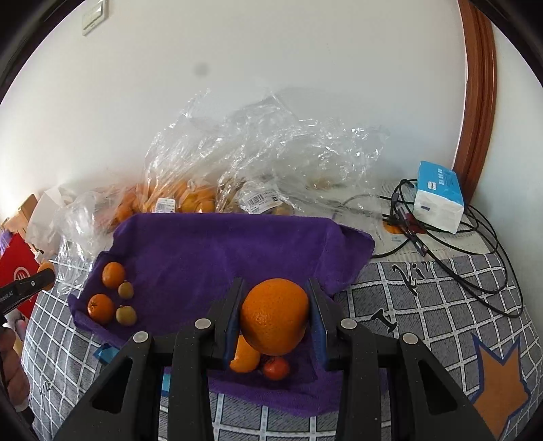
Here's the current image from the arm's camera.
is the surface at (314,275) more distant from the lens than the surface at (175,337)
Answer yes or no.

yes

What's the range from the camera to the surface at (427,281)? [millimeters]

205 millimeters

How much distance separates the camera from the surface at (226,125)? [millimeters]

310 millimeters

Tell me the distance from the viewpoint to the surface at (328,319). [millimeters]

79 millimeters

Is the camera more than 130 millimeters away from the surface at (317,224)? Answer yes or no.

yes

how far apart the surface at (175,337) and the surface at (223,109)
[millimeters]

354 millimeters

